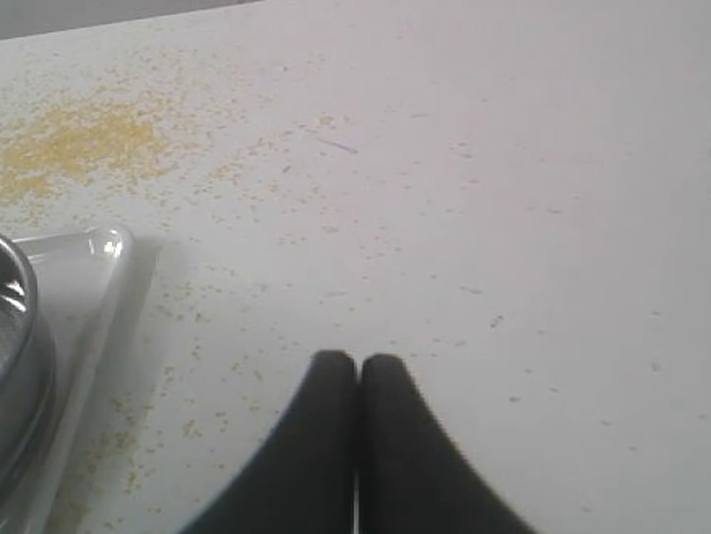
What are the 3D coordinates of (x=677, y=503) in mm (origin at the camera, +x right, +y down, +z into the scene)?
(112, 82, 289)

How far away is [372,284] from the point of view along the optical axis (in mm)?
394

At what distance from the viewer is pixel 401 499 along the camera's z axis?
8.0cm

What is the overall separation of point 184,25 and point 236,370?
17.37 inches

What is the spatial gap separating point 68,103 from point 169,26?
0.440ft

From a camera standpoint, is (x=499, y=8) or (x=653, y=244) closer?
(x=653, y=244)

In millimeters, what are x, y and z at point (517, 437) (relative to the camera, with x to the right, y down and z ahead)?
(63, 66, 318)

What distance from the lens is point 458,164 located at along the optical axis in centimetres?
45.7

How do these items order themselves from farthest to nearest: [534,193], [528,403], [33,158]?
[33,158] → [534,193] → [528,403]

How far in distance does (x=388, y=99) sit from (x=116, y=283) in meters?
0.218

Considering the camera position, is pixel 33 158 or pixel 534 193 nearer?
pixel 534 193

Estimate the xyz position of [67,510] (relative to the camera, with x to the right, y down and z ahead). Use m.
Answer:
(-0.114, 0.096, 0.329)

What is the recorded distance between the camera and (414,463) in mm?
87

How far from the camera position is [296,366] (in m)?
0.363

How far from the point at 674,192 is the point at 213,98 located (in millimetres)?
332

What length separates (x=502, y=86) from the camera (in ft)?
1.687

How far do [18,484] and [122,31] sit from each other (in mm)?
501

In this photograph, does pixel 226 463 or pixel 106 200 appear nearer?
pixel 226 463

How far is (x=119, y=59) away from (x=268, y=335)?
398 mm

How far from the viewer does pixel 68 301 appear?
16.57 inches

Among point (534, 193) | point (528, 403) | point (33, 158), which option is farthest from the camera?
point (33, 158)

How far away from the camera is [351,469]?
0.093 m

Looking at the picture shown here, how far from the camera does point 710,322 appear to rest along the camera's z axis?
0.341 m
